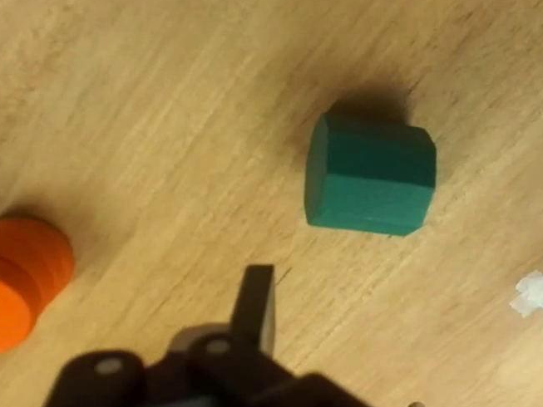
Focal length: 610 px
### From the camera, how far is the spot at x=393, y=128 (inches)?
About 8.2 inches

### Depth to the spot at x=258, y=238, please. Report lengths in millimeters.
About 250 millimeters

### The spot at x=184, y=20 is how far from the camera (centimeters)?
About 20.5 centimeters

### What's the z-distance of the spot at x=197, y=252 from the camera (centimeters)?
About 25.2 centimeters

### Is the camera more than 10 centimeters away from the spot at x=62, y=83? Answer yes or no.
Yes

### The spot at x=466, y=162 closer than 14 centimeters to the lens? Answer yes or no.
No

